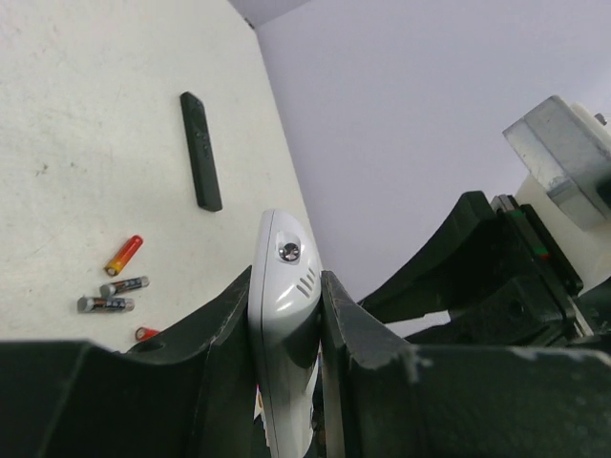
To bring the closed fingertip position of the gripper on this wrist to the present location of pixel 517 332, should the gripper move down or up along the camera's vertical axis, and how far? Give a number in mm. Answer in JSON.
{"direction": "down", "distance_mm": 25}

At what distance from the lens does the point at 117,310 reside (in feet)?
0.920

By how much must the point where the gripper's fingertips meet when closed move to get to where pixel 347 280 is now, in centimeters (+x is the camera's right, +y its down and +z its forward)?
(10.4, 9.0, 71.0)

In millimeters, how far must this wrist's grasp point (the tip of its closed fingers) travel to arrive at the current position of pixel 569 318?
114

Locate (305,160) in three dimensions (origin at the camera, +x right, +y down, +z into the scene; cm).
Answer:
(0.6, -17.0, 88.0)

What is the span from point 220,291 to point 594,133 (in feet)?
1.204

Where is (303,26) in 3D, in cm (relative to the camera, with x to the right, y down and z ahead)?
(-0.1, -48.7, 87.6)

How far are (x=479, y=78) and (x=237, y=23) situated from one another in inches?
20.02

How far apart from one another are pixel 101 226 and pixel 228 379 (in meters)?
0.253

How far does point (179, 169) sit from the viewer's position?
1.361ft

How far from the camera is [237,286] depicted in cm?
11.9

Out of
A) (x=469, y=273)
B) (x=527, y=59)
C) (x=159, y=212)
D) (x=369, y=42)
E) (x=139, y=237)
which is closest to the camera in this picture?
(x=469, y=273)

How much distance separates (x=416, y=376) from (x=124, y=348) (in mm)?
293

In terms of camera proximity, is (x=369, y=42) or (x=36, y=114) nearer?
(x=36, y=114)

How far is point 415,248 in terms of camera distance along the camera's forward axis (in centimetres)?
81.1

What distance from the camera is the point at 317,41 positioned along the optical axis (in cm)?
86.6

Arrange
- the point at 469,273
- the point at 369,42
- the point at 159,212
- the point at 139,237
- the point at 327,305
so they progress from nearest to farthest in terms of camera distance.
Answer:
the point at 327,305 < the point at 469,273 < the point at 139,237 < the point at 159,212 < the point at 369,42

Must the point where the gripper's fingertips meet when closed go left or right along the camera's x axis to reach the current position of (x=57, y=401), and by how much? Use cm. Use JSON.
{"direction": "left", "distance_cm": 1.6}

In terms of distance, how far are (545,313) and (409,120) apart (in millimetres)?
725

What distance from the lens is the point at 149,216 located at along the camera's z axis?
0.345 metres

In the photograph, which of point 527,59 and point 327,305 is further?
point 527,59

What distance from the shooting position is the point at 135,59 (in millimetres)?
391

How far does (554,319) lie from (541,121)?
78mm

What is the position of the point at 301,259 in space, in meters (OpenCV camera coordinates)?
(-0.001, 0.008, 0.118)

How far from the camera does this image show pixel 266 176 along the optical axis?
2.209ft

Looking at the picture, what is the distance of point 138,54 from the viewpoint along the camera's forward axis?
40.1cm
